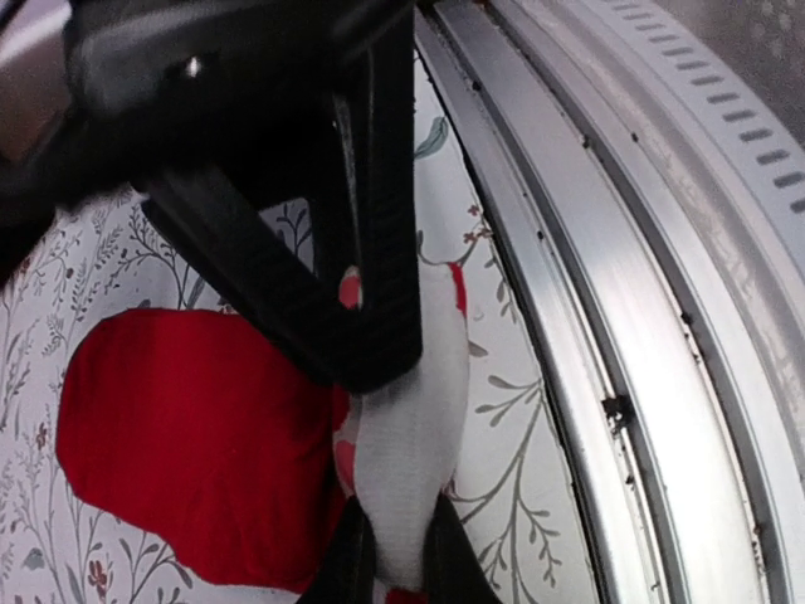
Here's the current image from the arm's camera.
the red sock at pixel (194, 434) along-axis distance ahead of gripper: 32mm
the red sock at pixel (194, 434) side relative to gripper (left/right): Left
